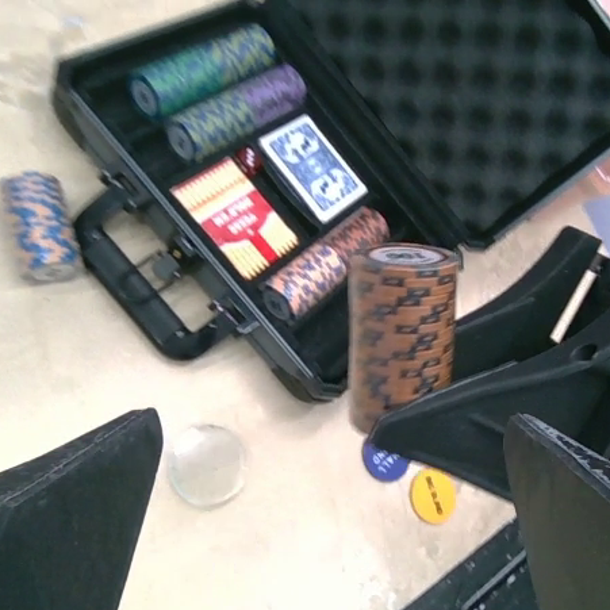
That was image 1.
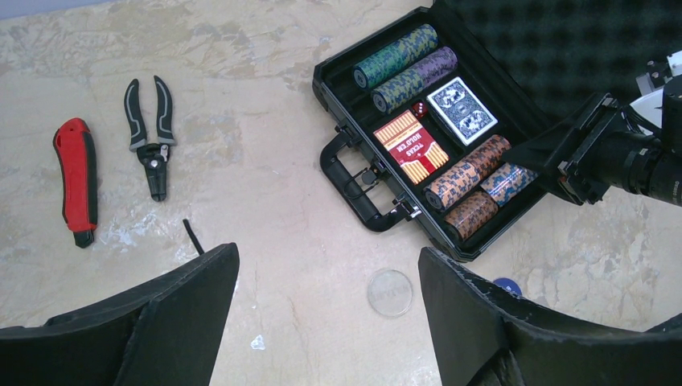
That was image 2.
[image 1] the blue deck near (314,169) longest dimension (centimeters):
9.5
